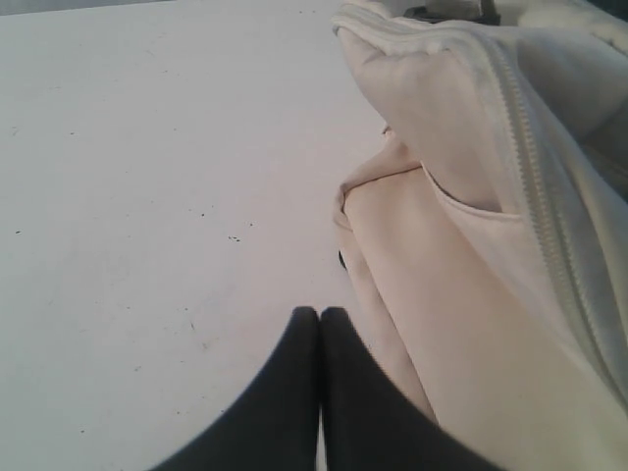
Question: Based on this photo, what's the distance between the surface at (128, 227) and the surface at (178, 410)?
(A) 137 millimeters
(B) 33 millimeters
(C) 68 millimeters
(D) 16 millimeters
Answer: A

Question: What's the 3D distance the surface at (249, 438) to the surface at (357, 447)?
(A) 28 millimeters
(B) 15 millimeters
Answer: B

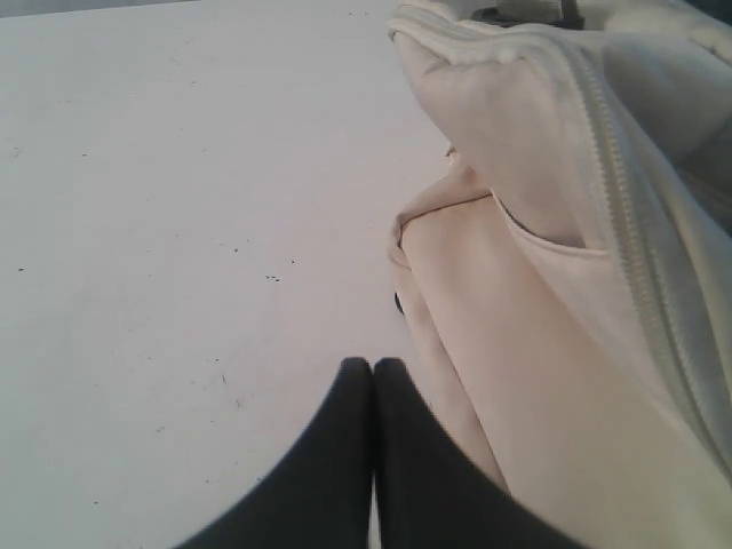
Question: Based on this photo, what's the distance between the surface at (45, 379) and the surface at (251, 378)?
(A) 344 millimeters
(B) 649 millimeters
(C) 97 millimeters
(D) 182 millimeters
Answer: C

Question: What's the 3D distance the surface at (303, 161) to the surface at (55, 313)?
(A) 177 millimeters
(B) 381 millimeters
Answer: A

